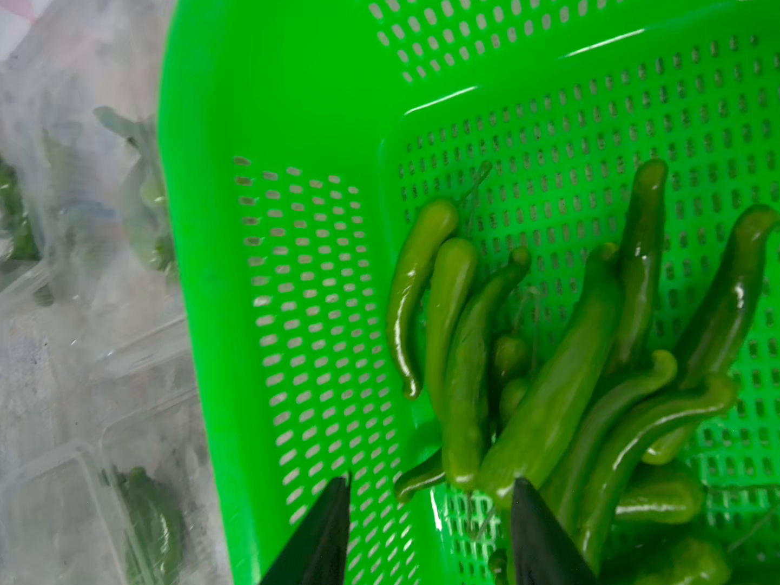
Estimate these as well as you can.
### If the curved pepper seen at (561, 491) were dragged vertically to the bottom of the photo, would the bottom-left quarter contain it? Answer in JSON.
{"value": "no"}

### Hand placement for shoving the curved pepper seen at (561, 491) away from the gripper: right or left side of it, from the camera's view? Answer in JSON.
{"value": "left"}

